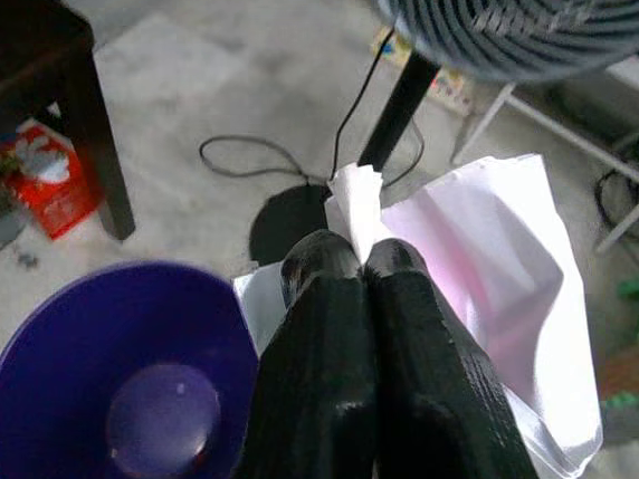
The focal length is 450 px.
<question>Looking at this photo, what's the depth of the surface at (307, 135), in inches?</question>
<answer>~39.7 in</answer>
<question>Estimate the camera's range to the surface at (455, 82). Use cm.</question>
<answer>~121.0 cm</answer>
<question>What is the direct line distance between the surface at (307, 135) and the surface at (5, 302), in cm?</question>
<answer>~64.8 cm</answer>
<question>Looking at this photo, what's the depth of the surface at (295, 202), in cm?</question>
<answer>~90.7 cm</answer>
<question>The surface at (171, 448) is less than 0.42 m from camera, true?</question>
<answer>No</answer>
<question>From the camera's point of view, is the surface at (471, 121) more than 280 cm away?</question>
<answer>No</answer>
